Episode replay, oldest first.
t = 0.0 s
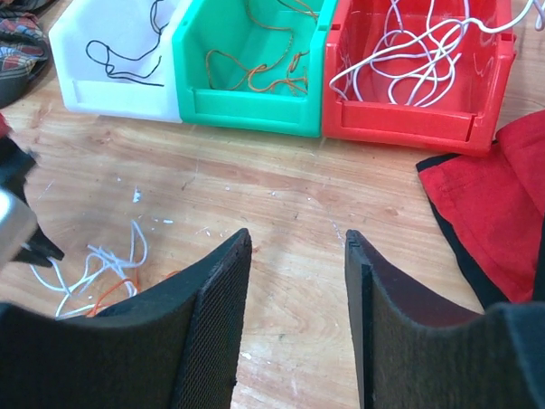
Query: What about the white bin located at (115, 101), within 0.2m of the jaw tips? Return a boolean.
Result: false
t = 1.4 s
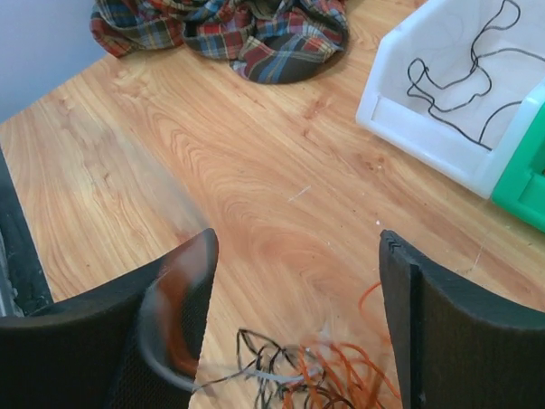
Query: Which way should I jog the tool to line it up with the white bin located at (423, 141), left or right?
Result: right
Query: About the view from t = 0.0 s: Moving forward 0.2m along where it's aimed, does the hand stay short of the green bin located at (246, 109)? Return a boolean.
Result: false
